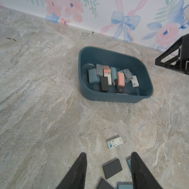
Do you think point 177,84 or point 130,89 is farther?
point 177,84

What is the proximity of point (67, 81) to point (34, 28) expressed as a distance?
226 mm

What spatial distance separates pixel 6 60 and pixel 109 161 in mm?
367

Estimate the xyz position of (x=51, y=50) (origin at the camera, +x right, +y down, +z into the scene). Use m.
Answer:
(-0.139, -0.137, 0.377)

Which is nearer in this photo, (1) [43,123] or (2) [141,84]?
(1) [43,123]

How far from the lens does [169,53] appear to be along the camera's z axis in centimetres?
22.2

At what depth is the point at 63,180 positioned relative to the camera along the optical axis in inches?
2.62

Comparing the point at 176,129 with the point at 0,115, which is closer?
the point at 0,115

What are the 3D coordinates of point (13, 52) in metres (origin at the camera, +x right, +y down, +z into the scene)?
(-0.224, -0.110, 0.338)

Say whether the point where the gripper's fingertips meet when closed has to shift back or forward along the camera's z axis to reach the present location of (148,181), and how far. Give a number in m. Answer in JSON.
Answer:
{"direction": "back", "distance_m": 0.036}

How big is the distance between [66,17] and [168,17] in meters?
0.477

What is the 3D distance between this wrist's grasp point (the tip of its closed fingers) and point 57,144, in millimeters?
196

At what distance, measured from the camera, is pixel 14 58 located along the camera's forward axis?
331mm

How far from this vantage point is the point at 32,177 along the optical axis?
221 mm

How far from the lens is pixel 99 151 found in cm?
26.7

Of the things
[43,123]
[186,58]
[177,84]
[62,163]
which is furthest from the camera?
[177,84]

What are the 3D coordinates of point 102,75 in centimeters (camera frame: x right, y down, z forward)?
(2.9, -5.9, 35.5)

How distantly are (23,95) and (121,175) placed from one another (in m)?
0.303

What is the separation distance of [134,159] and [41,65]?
0.346 meters

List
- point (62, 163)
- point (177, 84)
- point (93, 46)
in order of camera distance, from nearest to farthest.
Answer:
point (62, 163) → point (93, 46) → point (177, 84)

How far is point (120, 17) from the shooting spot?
0.476 m

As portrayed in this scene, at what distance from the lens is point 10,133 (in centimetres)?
24.7

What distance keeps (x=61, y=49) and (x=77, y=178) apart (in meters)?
0.390

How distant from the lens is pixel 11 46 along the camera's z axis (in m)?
0.347

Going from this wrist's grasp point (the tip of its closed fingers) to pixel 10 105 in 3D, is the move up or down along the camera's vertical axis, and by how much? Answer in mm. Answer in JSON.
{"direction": "up", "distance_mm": 29}

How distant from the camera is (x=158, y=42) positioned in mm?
591

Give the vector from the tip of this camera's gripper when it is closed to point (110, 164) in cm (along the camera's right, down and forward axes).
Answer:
(2.5, 10.5, 15.6)
